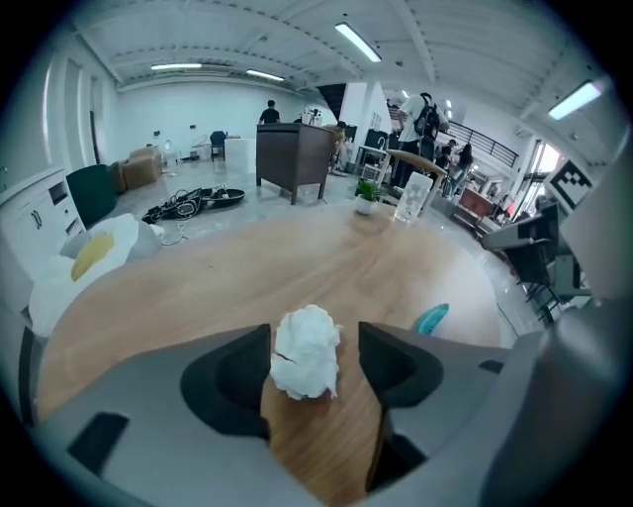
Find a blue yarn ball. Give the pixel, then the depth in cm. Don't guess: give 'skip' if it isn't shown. skip
